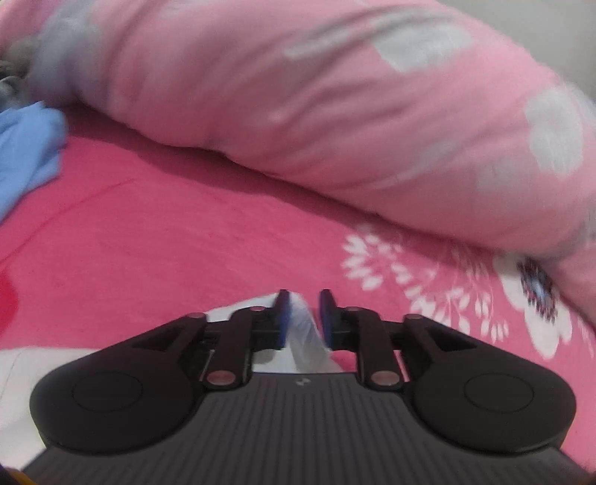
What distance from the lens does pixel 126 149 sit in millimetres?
220

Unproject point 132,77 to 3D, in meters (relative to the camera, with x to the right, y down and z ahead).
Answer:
(-0.131, -0.119, 0.159)

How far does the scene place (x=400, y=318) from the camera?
18.8cm

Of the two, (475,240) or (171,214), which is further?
(475,240)

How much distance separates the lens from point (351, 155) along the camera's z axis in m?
0.183

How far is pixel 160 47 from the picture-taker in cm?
14.3

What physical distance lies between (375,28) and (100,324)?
0.817 ft

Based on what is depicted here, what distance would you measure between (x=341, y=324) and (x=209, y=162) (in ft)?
0.661

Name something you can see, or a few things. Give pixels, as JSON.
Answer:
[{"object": "shirt", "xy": [304, 328]}]

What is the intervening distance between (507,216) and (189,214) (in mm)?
256

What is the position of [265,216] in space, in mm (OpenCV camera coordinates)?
(-30, -13, 215)

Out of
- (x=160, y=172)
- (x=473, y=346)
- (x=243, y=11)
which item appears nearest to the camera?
(x=473, y=346)

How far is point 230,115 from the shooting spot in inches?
6.99

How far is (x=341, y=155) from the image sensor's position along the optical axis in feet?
0.605

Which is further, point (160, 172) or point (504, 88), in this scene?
point (160, 172)

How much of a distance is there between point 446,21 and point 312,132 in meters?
0.142

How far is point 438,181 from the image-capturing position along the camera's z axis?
180mm

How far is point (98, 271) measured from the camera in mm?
144
